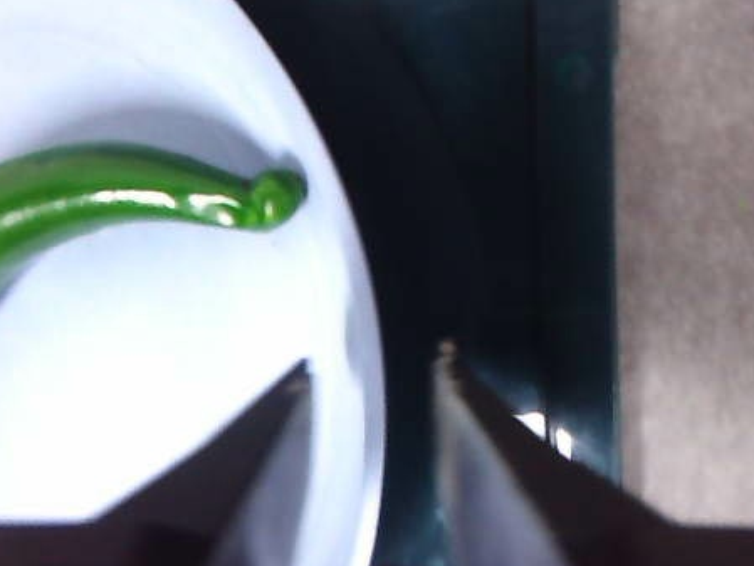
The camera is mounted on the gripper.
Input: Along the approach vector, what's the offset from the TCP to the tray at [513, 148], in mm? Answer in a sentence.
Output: Along the tool axis, the tray at [513, 148] sits beyond the tool tip by 18 mm.
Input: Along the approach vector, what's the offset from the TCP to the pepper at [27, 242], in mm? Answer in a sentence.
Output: Along the tool axis, the pepper at [27, 242] sits beyond the tool tip by 29 mm.
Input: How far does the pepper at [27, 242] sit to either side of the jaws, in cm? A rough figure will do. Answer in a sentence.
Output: The lateral offset of the pepper at [27, 242] from the gripper fingertips is 7 cm to the left.
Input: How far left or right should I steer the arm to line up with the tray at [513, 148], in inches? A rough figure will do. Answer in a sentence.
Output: With respect to the gripper tips, the lateral displacement of the tray at [513, 148] is 1 in to the right.
